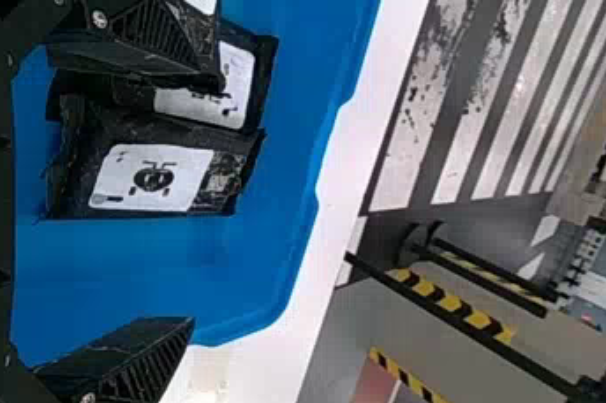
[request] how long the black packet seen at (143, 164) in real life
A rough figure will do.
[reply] I make the black packet seen at (143, 164) about 5 inches.
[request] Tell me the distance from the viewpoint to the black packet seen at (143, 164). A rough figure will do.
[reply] It's about 9 inches away.
